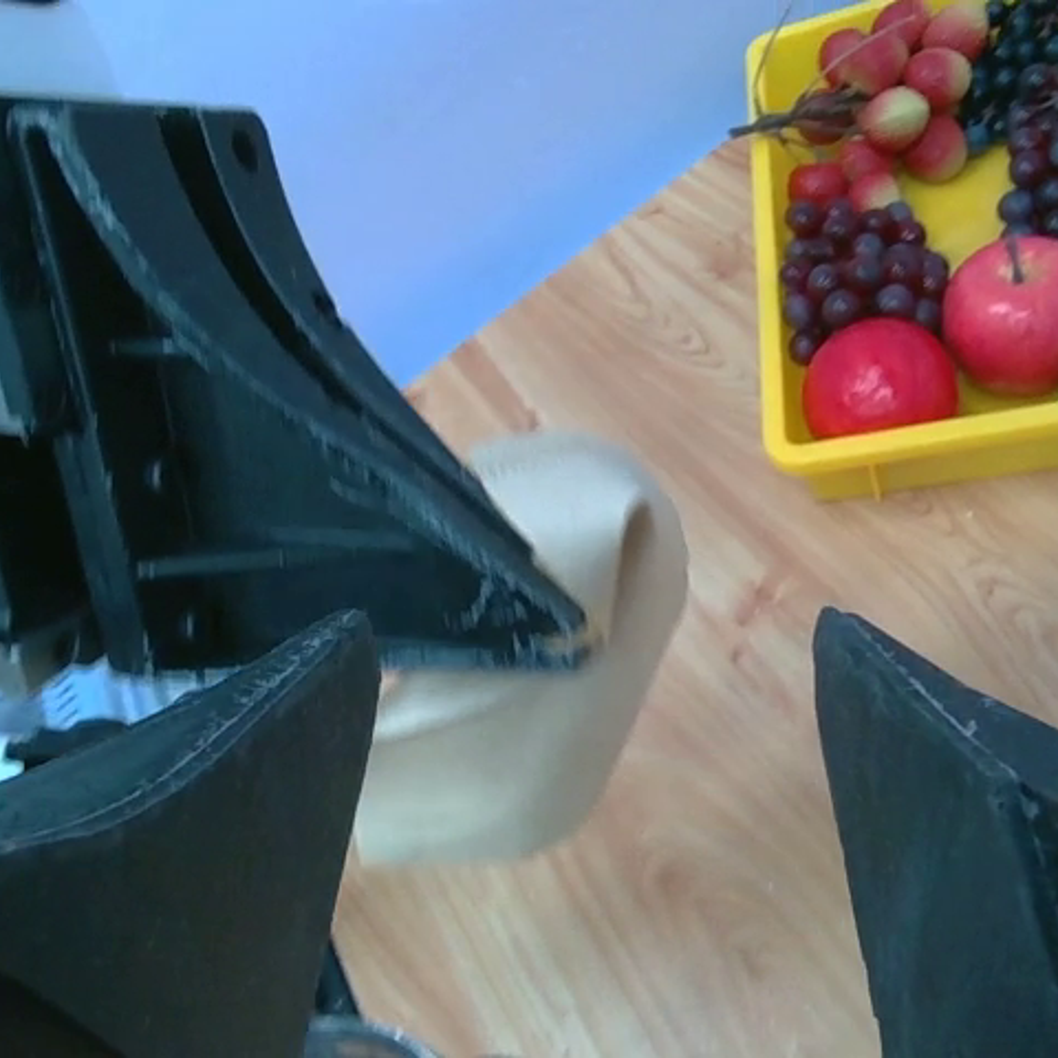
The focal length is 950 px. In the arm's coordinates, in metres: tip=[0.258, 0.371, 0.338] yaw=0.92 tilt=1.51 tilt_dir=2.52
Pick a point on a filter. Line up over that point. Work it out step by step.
Filter: at (532, 761)
Where the gripper would land: (849, 988)
Error right in the image ≈ -0.027 m
Error up in the image ≈ 0.003 m
Image right, in the arm's axes = (cos(yaw), sin(yaw)) = (cos(0.92), sin(0.92)) = (0.606, 0.796)
Image up, in the arm's axes = (-sin(yaw), cos(yaw)) = (-0.796, 0.606)
Move = error right * image right + error up * image up = -0.027 * (0.606, 0.796) + 0.003 * (-0.796, 0.606) = (-0.019, -0.020) m
New position = tip + move = (0.258, 0.371) + (-0.019, -0.020) = (0.239, 0.351) m
Distance to move = sqrt((-0.019)^2 + (-0.020)^2) = 0.028 m
Lined up before moving (within 0.02 m)? 0.028 >= 0.02, so no
